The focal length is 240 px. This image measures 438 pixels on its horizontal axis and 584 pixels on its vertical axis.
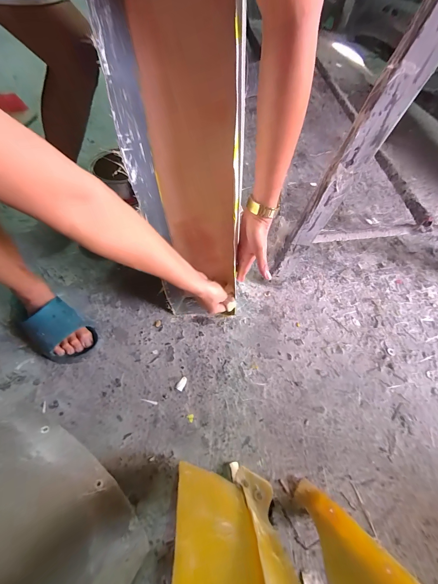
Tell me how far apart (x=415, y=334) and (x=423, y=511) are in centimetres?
39.8

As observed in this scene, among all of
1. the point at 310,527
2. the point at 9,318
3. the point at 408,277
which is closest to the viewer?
the point at 310,527

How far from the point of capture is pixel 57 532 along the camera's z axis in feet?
1.015

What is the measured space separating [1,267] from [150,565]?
0.543 m

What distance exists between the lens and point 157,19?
0.287 meters

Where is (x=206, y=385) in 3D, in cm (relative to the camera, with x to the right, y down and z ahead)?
(-2.8, 21.3, 55.7)

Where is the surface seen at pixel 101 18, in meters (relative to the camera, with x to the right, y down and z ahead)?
(-0.130, -0.303, 0.271)

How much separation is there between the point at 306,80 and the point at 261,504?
0.627m

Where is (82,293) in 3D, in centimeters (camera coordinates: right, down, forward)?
(-36.7, 0.4, 66.1)

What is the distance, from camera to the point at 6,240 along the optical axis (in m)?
0.420

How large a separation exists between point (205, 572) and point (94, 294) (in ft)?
1.970

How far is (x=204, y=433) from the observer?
503 mm

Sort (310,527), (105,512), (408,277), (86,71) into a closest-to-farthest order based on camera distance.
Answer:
(105,512), (310,527), (86,71), (408,277)

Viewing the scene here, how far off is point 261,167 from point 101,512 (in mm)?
562

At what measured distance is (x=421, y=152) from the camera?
4.179 feet

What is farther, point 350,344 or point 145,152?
point 350,344

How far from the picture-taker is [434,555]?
0.422 metres

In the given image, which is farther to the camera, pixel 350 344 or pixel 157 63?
pixel 350 344

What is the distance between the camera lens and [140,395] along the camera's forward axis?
21.08 inches

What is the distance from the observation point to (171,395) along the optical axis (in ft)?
1.773

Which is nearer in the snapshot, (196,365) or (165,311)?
(196,365)

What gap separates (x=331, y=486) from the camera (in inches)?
18.38

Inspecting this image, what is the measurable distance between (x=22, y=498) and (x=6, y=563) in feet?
0.197
